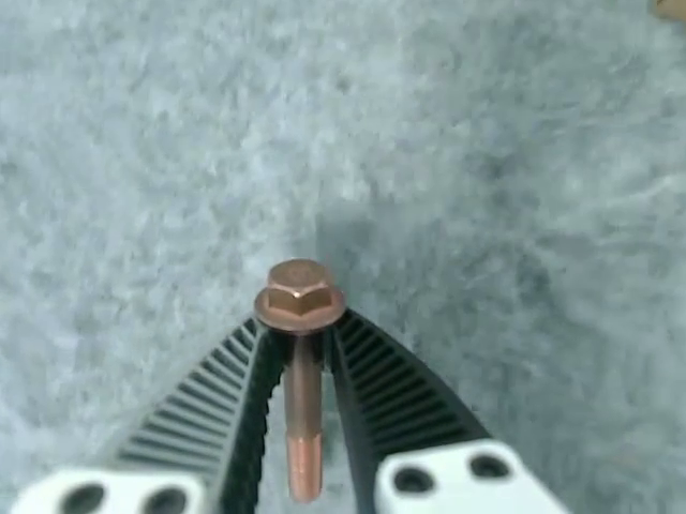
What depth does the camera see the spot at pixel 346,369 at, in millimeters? Depth: 105 mm.
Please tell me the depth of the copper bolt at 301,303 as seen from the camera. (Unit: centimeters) Depth: 11.5 cm.
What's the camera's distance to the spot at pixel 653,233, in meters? It's roughly 0.143 m from the lens.
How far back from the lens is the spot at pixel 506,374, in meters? Estimated at 0.143 m.
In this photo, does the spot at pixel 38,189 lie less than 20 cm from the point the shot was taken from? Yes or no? Yes.
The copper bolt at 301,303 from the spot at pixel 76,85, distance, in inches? I get 4.2 in.
